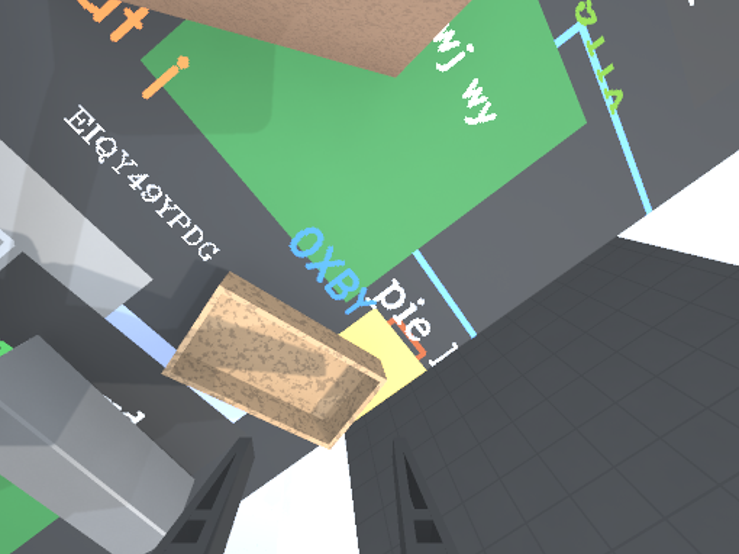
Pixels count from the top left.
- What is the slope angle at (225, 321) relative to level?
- roughly 0 degrees
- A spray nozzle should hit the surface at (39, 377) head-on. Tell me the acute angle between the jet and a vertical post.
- roughly 90 degrees
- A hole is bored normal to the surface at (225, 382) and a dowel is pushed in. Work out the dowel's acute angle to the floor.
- roughly 1 degree
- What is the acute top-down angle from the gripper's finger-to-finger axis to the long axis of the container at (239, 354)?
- roughly 36 degrees
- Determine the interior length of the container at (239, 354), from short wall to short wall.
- roughly 3in
